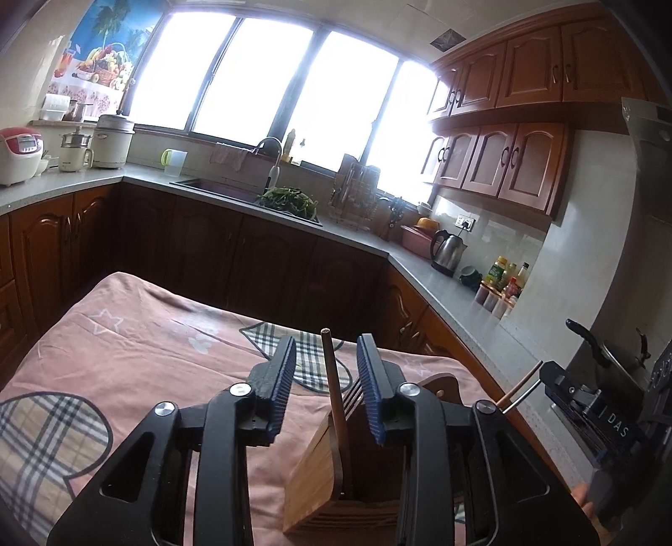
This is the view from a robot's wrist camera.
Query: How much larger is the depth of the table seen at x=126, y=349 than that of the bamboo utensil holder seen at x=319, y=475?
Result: 0.131 metres
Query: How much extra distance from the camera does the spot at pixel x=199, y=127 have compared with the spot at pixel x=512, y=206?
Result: 0.644 metres
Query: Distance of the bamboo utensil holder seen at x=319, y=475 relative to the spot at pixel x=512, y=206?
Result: 1.201 metres
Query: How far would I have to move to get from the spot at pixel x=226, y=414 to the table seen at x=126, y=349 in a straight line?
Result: 0.308 metres
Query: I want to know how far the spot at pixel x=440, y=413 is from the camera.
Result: 0.068 metres
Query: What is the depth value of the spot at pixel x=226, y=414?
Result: 0.068 metres
